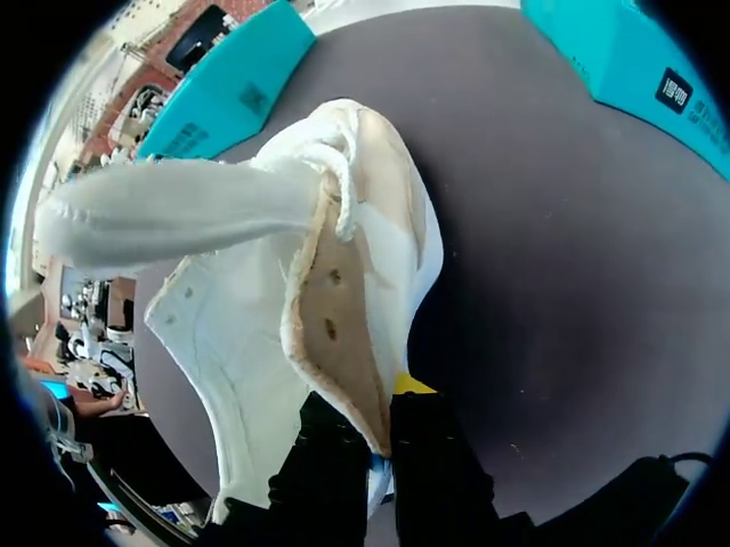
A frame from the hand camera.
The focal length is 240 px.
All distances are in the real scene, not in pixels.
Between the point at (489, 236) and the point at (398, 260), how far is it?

Approx. 7.8 centimeters.

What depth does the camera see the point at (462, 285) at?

Approx. 14.5 centimeters.

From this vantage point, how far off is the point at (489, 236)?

Approx. 14.3 centimeters.

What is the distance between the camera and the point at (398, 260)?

Approx. 10.1 centimeters.

